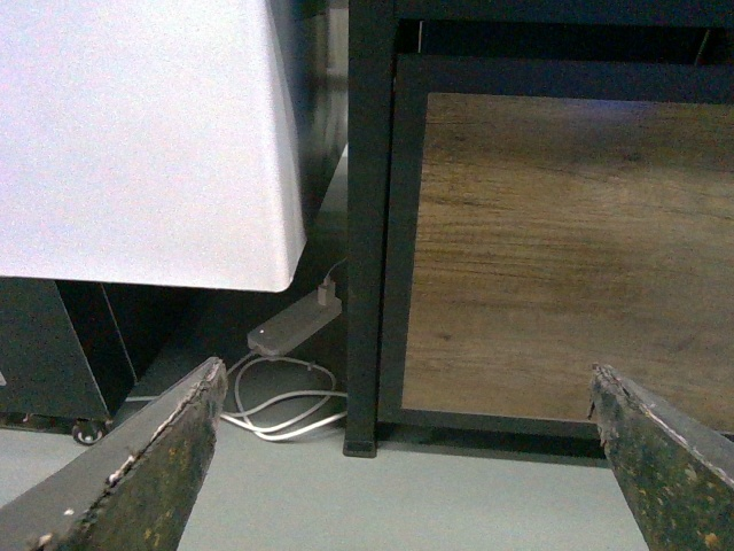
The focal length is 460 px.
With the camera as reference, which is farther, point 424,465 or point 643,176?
point 424,465

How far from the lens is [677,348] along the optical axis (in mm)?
513

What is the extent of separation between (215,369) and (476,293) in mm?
439

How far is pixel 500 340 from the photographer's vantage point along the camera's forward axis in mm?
536

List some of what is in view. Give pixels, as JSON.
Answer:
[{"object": "small adapter", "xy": [293, 326]}, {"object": "white cable", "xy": [268, 429]}, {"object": "pale floor", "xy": [460, 494]}, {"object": "white cabinet", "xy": [137, 138]}]

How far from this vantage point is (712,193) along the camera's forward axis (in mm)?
420

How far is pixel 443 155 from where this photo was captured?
42.8cm

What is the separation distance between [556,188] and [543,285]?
0.357 ft

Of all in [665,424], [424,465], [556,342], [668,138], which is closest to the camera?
[665,424]

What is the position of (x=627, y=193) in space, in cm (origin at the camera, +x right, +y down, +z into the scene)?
(24.7, -8.1, 42.7)

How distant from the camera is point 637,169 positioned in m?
0.415

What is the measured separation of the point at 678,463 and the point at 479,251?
0.412 metres

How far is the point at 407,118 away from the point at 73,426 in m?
0.717

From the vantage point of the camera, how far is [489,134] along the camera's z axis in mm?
415

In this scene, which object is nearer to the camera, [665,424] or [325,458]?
[665,424]

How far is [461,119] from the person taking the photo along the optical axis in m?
0.411

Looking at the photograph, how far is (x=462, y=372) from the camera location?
1.876 ft

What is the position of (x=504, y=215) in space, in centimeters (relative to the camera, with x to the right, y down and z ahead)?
(13.7, -6.4, 45.2)
